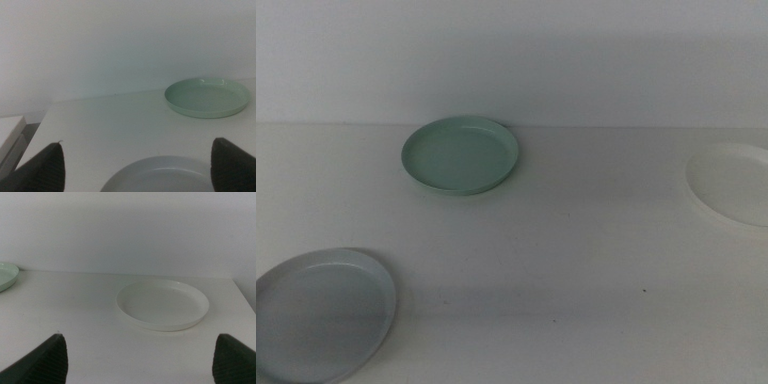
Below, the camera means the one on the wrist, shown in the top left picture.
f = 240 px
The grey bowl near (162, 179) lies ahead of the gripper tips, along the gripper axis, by 19.9 cm.
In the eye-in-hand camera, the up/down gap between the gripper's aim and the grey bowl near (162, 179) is 17.8 cm down.
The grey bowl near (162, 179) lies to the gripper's right.
